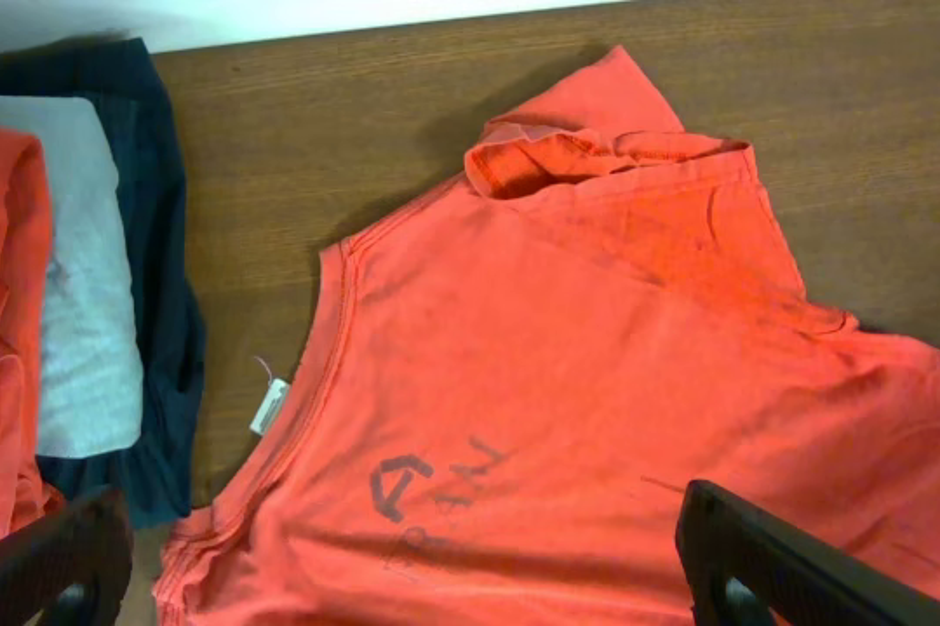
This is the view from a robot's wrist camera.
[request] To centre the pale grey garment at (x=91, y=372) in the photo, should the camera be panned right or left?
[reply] left
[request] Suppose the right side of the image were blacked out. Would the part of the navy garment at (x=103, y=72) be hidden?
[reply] no
